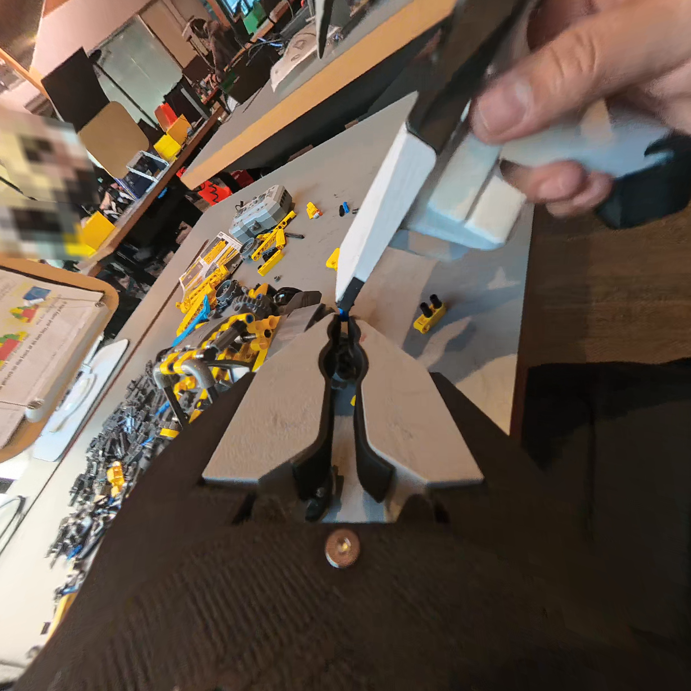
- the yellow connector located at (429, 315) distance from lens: 7.3 in.
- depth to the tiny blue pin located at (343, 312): 5.2 in.
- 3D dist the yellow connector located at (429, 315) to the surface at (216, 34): 208.6 in.
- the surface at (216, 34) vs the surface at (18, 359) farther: The surface at (216, 34).
